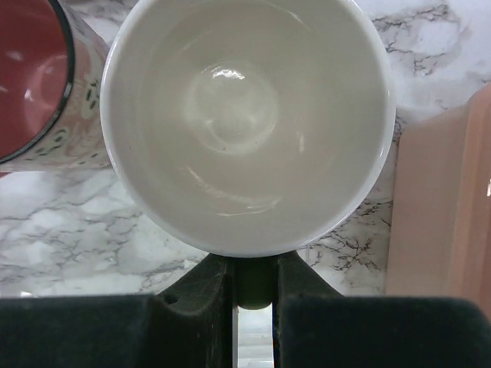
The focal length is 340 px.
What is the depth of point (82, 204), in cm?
24.8
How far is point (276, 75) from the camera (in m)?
0.12
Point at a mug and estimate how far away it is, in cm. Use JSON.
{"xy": [248, 103], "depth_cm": 13.1}
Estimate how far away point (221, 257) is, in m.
0.10
